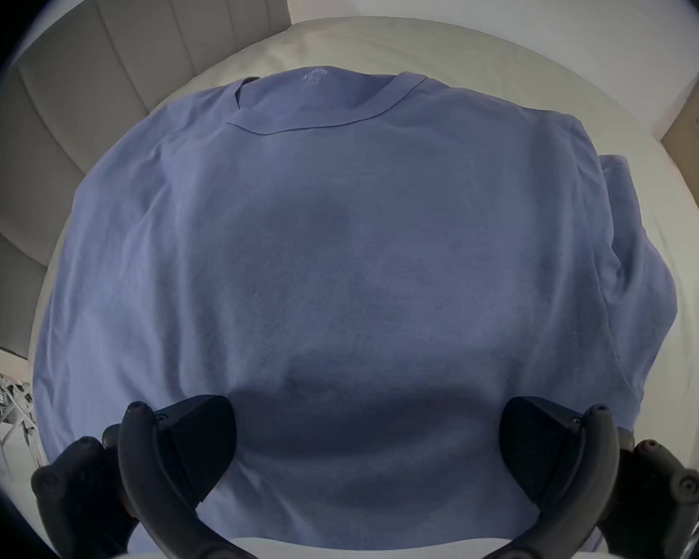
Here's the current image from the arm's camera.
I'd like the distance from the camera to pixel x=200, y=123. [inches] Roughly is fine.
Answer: 6 inches
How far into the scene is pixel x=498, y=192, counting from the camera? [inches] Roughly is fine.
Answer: 4 inches
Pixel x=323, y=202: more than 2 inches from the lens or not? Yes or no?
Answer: yes
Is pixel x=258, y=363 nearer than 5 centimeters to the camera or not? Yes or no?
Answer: no
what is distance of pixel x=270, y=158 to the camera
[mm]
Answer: 125 millimeters
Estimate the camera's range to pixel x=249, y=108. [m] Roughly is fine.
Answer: 0.14 meters
